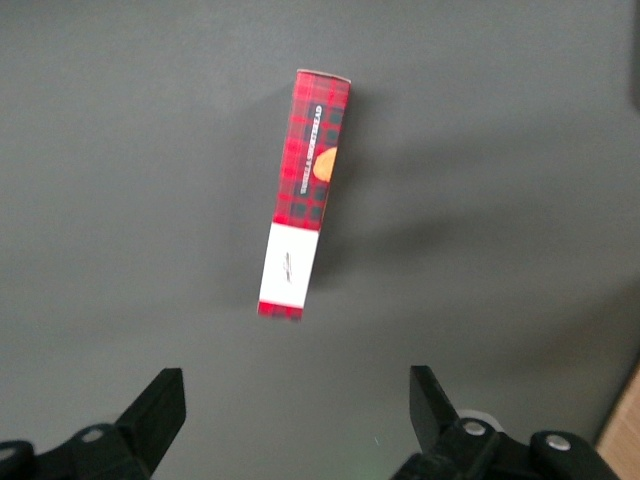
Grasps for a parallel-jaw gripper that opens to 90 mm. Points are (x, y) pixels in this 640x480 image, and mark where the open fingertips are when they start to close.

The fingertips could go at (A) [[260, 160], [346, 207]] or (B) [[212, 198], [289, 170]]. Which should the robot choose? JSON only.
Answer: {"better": "A", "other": "finger_hits_object"}

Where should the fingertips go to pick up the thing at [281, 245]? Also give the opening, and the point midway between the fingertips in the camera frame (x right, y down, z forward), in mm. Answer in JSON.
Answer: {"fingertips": [[267, 193], [336, 207]], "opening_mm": 63, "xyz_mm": [-19, -40, 350]}

